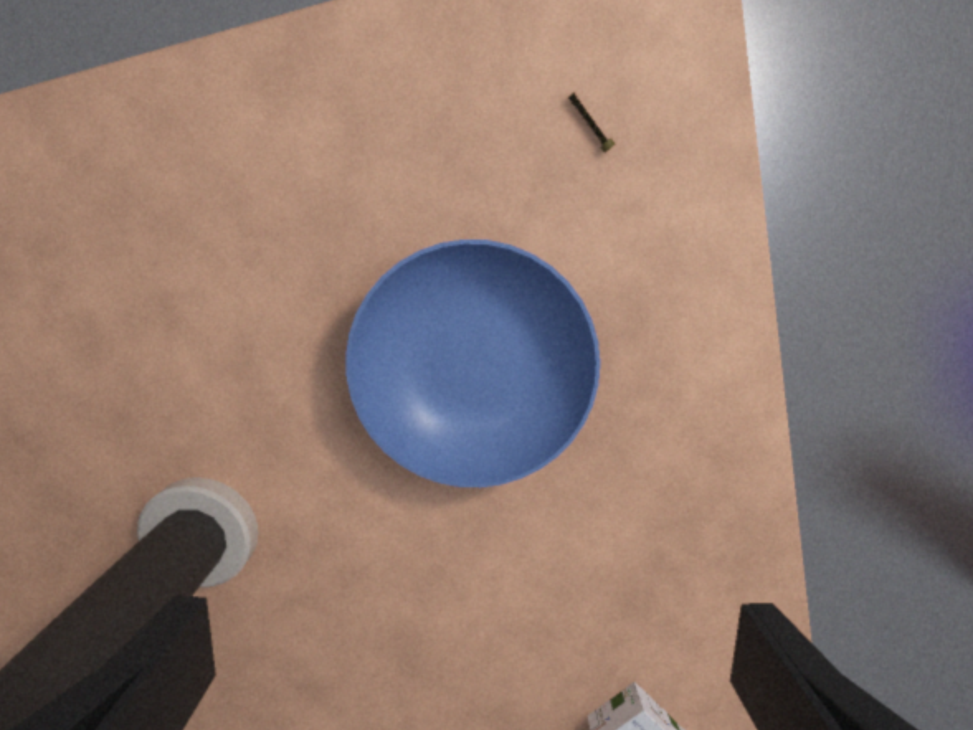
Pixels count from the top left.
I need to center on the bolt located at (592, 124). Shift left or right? right
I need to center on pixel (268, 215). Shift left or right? left
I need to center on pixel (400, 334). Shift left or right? left
